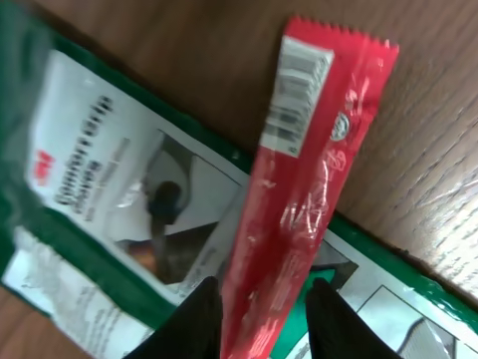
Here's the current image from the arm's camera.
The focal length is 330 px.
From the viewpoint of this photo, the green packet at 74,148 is 5 in away.
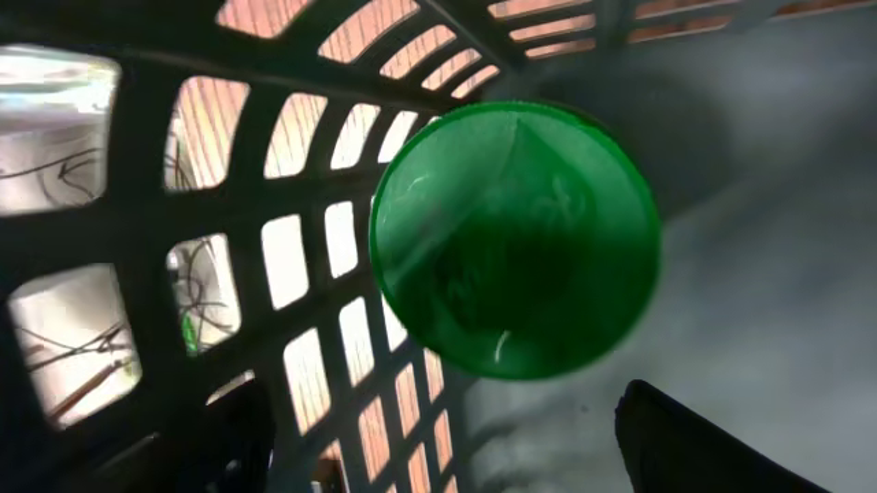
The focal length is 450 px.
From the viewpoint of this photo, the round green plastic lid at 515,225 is 4 in away.
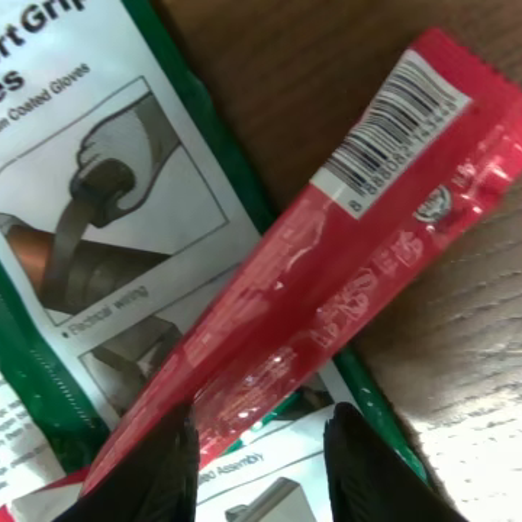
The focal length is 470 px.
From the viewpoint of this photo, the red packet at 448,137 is 3 in away.
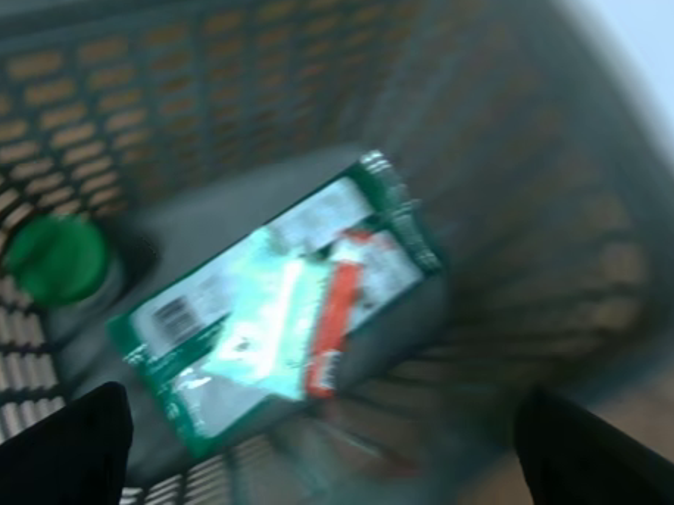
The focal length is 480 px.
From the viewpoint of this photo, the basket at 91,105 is 12 in away.
